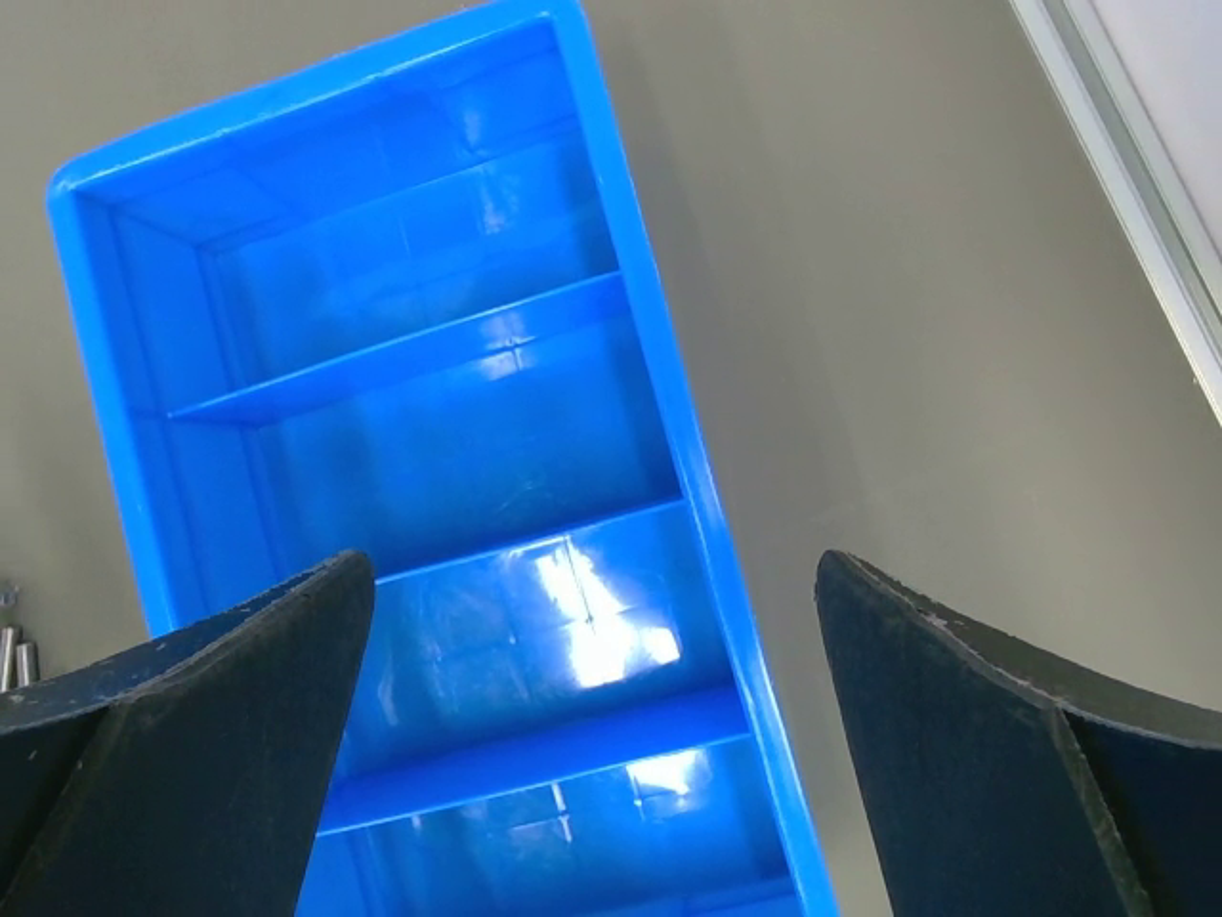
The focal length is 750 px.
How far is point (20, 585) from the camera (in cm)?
35.3
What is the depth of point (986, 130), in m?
0.302
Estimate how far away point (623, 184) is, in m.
0.237
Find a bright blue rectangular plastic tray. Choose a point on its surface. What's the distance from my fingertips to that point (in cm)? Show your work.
Where the fingertips would meet: at (591, 566), depth ≈ 14.9 cm
Bright blue rectangular plastic tray: at (367, 291), depth ≈ 33.0 cm
Ahead = object depth - fingertip depth = 33.0 - 14.9 = 18.1 cm
Right of the fingertips ≈ -10.4 cm
Down from the fingertips ≈ -9.7 cm
Distance = sqrt(ahead^2 + right^2 + down^2) = sqrt(18.1^2 + (-10.4)^2 + (-9.7)^2) = 23.0 cm
